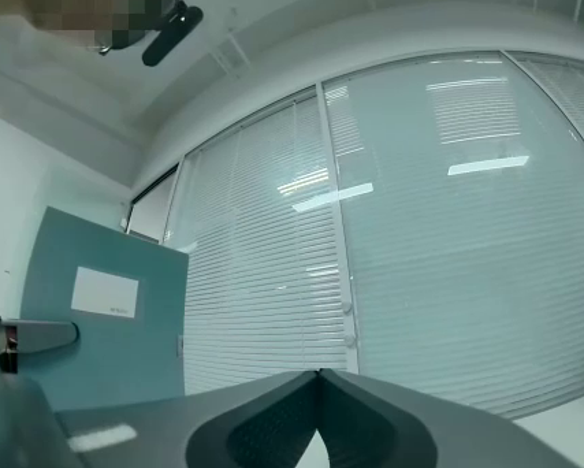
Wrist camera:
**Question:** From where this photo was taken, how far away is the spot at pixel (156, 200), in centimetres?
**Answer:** 182.9

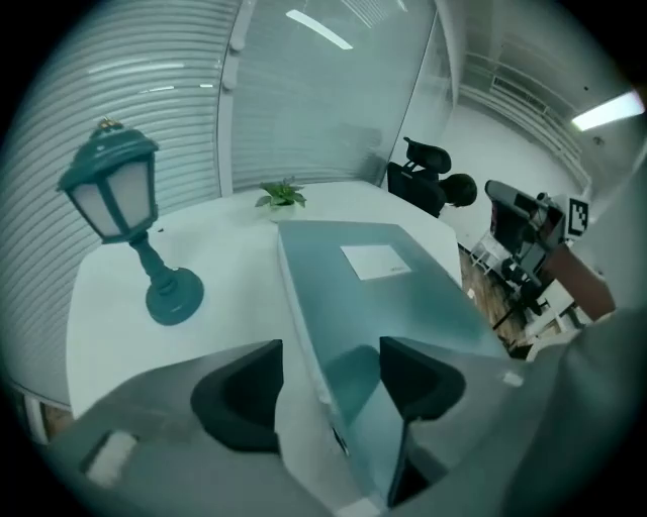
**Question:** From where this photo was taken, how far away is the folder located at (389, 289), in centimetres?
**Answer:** 15.0

